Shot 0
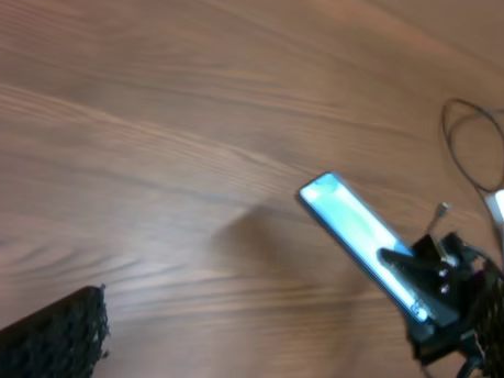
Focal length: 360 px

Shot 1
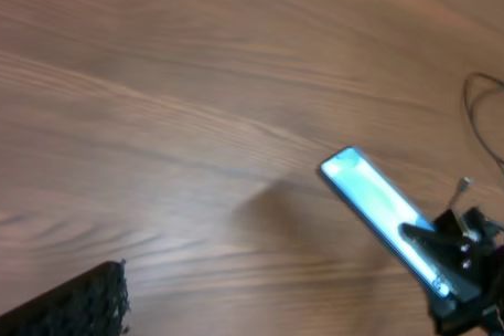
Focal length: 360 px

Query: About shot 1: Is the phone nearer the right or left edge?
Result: right
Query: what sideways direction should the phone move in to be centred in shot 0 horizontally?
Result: left
